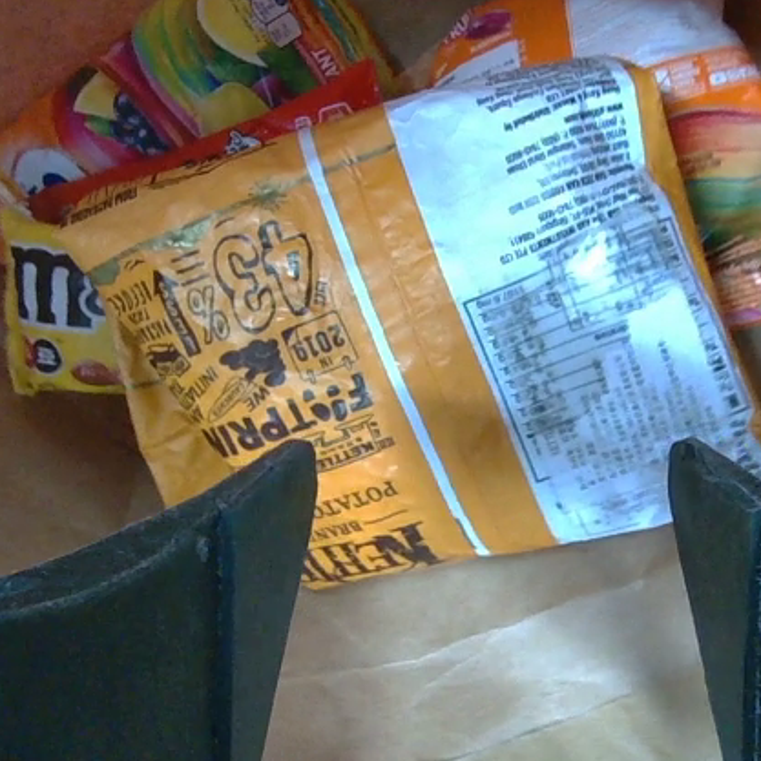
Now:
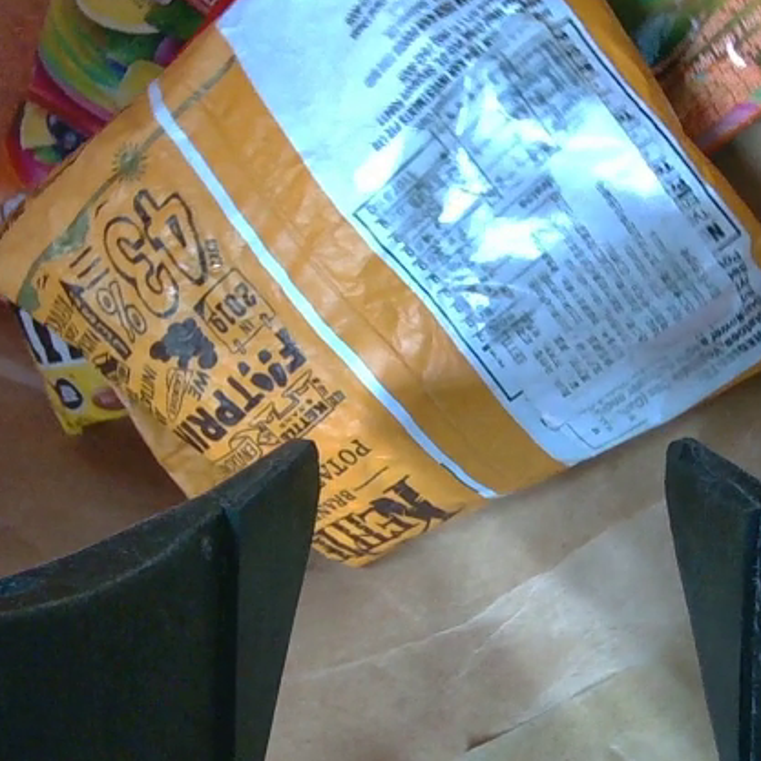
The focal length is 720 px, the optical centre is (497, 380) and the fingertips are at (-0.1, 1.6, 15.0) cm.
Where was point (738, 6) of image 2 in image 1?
out of view
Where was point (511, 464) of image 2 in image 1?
[516, 532]
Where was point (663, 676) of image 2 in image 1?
[603, 728]
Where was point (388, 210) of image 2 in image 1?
[493, 309]
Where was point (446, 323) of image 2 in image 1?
[503, 408]
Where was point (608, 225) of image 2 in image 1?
[658, 373]
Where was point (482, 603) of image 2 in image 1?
[437, 644]
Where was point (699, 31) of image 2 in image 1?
[734, 247]
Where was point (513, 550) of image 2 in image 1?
[475, 603]
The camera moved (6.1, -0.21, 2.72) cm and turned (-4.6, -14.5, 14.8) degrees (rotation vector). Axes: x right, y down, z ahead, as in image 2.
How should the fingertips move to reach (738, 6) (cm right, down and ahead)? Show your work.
Match in image 1: out of view, so can't triangulate
Estimated depth ≈ 15.0 cm
Right of the camera = (x - centre x) * depth / focal length = (738 - 497) * 15.0 / 720 = 5.0 cm
Down from the camera = (y - centre y) * depth / focal length = (6 - 380) * 15.0 / 720 = -7.8 cm
Offset = (right, down, depth) - fingertips = (5.0, -7.8, 15.0) - (-0.1, 1.6, 15.0) = (5.1, -9.4, 0.0) cm
Between the fingers? no
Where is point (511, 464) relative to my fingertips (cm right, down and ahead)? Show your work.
Match in image 1: (516, 532)
Lens distortion: small
With the camera's turn undone = (516, 532) rotated by (4.6, 14.5, -14.8) degrees = (733, 444)
Disparity in x = 733 - 511 = 222 px
Pixels from centre = 733 - 497 = 236 px
Depth = (focal length * move right - pixels from centre * move ahead) / disparity = (720 * 6.1 - 236 * 2.72) / 222 = (4392 - 641.92) / 222 = 3750.08 / 222 = 16.9 cm
Right of the camera = (x - centre x) * depth / focal length = (511 - 497) * 16.9 / 720 = 0.3 cm
Down from the camera = (y - centre y) * depth / focal length = (464 - 380) * 16.9 / 720 = 2.0 cm
Offset = (right, down, depth) - fingertips = (0.3, 2.0, 16.9) - (-0.1, 1.6, 15.0) = (0.4, 0.4, 1.9) cm
Between the fingers? maybe
